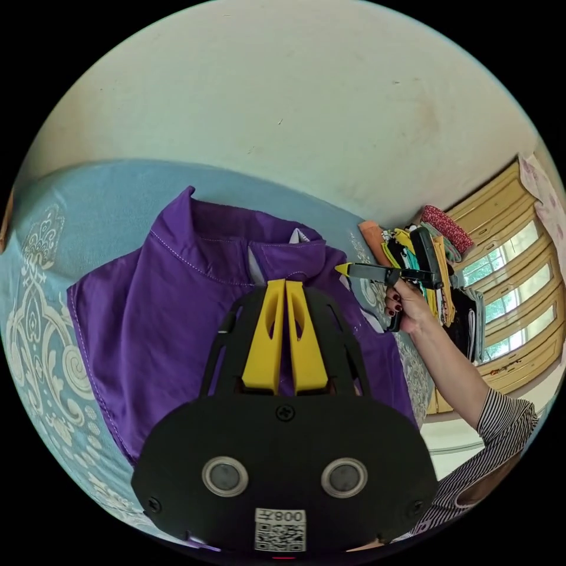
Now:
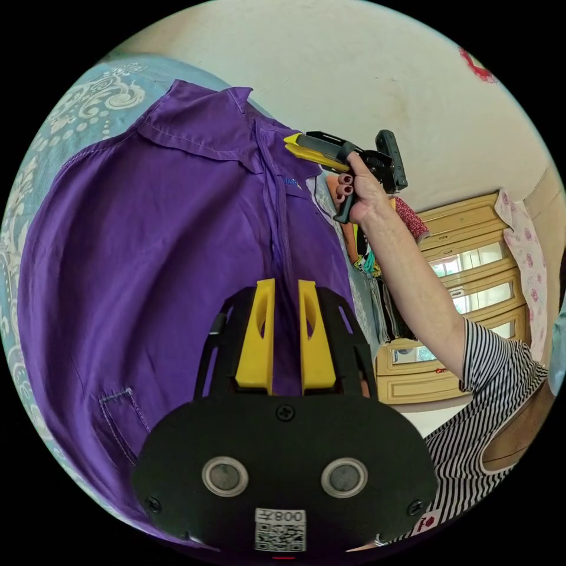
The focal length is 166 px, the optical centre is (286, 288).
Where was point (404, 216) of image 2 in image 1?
[444, 230]
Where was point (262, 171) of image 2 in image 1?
hidden
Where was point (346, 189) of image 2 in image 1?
moved
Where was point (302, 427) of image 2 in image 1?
on the gripper
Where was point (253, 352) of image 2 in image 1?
moved
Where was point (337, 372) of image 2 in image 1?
on the gripper
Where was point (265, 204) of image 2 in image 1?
hidden
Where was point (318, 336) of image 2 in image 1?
moved
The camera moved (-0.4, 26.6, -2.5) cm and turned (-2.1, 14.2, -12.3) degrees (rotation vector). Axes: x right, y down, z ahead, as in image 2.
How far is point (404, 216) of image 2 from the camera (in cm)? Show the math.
In image 1: (444, 230)
Lens distortion: too large to triangulate
Depth by eye ≈ 77.5 cm
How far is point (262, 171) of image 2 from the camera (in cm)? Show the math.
In image 1: hidden, so can't triangulate
Depth by eye ≈ 20.9 cm
